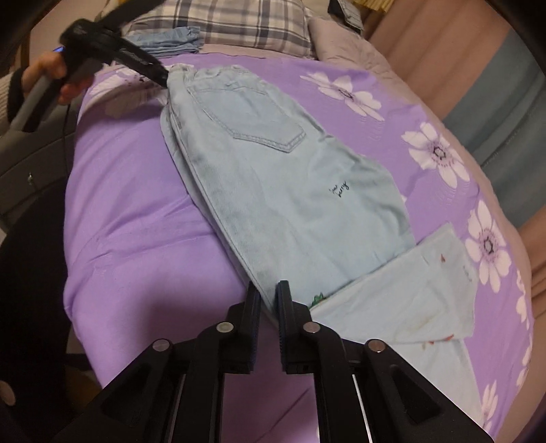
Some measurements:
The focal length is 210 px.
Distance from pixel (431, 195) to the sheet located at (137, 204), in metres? Around 0.467 m
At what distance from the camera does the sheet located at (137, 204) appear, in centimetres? Around 12.9 cm
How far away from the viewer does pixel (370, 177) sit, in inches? Around 8.0 in
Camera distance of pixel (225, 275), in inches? Around 5.1 in
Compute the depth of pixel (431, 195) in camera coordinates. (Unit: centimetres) Around 32.9 cm
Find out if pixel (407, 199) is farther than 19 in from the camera No
